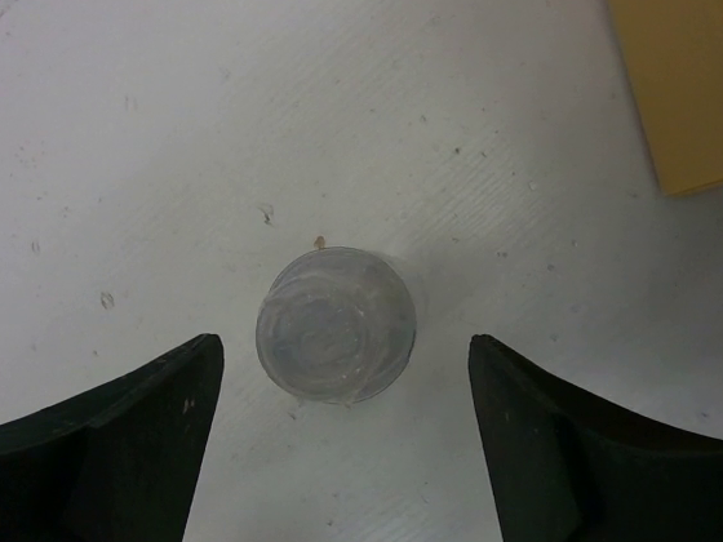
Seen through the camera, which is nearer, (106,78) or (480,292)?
(480,292)

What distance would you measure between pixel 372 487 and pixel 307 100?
6.85 inches

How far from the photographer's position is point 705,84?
15.1 cm

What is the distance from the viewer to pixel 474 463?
214mm

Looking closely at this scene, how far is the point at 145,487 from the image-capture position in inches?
3.79

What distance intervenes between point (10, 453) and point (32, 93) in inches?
9.62

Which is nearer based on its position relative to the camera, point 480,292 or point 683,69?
point 683,69

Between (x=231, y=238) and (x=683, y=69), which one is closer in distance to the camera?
(x=683, y=69)

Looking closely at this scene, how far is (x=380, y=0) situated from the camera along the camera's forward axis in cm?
22.0

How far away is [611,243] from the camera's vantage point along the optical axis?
0.673ft

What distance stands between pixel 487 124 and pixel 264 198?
0.334 feet

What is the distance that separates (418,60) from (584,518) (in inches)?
7.61

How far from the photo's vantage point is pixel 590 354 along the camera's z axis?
0.206 m

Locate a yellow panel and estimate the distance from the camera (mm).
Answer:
(696, 76), 155 mm

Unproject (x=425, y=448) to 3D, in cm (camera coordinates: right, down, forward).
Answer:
(2.8, 7.7, 21.7)

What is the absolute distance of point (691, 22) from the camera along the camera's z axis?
5.94 inches

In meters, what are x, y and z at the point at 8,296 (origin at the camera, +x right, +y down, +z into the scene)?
(-0.176, 0.013, 0.249)

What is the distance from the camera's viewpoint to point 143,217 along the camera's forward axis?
237mm
